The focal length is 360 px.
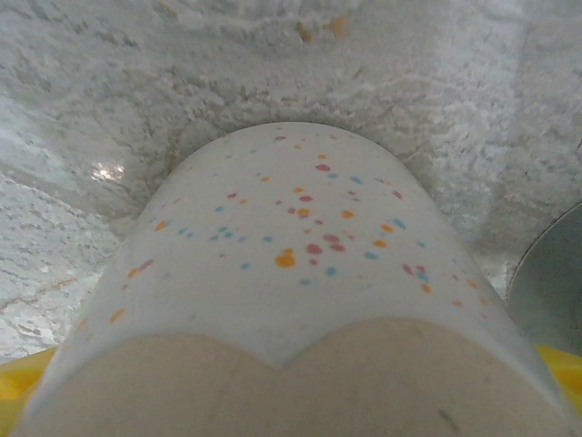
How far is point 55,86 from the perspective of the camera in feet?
0.276

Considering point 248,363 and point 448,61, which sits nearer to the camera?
point 248,363

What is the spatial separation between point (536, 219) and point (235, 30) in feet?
0.338

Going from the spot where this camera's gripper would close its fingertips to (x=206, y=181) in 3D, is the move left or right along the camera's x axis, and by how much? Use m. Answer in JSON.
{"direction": "left", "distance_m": 0.020}

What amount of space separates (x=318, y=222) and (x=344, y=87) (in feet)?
0.140

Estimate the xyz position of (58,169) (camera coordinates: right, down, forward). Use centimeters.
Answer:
(-6.3, -1.3, 9.5)

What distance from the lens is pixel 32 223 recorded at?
0.338ft

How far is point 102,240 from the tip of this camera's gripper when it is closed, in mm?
67

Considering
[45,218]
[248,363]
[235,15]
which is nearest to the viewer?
[248,363]

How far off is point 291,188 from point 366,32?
0.043 meters

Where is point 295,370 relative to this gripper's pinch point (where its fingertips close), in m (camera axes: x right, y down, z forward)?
(-0.001, -0.016, -0.048)

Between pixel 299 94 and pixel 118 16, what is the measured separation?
0.044 m

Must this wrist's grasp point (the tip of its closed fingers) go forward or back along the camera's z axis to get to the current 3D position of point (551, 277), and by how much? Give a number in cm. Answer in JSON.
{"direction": "forward", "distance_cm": 2.0}

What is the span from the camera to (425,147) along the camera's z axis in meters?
0.096

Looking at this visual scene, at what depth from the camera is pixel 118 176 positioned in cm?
9.7

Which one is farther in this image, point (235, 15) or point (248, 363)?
point (235, 15)

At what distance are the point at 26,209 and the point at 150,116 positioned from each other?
48mm

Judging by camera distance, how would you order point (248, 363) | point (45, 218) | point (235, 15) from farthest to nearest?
point (45, 218) > point (235, 15) > point (248, 363)

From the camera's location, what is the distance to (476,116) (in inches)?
3.63

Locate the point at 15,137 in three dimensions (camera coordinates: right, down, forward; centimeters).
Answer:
(-7.1, -2.1, 9.0)

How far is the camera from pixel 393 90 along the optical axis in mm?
88

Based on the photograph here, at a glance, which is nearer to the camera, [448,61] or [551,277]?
[448,61]

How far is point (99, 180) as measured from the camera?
0.097 m

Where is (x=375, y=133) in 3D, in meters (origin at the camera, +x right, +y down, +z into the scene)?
(0.022, -0.023, 0.093)

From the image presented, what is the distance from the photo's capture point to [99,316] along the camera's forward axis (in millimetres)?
61

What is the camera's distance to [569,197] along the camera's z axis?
10.6cm

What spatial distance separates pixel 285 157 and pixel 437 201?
5.3cm
